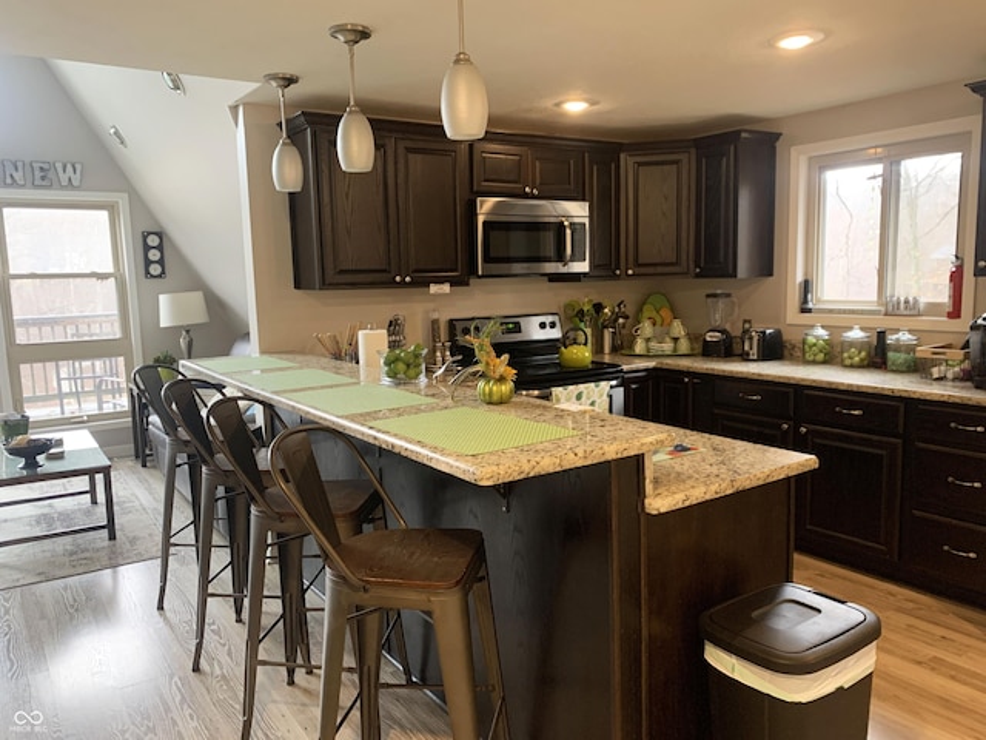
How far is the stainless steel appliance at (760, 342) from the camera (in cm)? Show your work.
Endpoints: (743, 344), (783, 344)
Actual size ~ 23.7 cm
Size in the image = 783 - 743 = 40 px
Focal length ~ 740 px
Distance = focal length * actual size / size in the image = 740 * 23.7 / 40 = 438.4 cm
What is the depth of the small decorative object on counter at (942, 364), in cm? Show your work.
Endpoints: (916, 362), (969, 362)
Actual size ~ 24.8 cm
Size in the image = 969 - 916 = 53 px
Distance = focal length * actual size / size in the image = 740 * 24.8 / 53 = 346.3 cm
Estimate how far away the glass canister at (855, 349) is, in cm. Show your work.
Endpoints: (855, 325), (855, 367)
Actual size ~ 22.7 cm
Size in the image = 367 - 325 = 42 px
Distance = focal length * actual size / size in the image = 740 * 22.7 / 42 = 400.0 cm
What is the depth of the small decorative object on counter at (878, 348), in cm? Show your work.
Endpoints: (881, 328), (878, 368)
Actual size ~ 20.9 cm
Size in the image = sqrt((881 - 878)**2 + (368 - 328)**2) = 40 px
Distance = focal length * actual size / size in the image = 740 * 20.9 / 40 = 386.6 cm
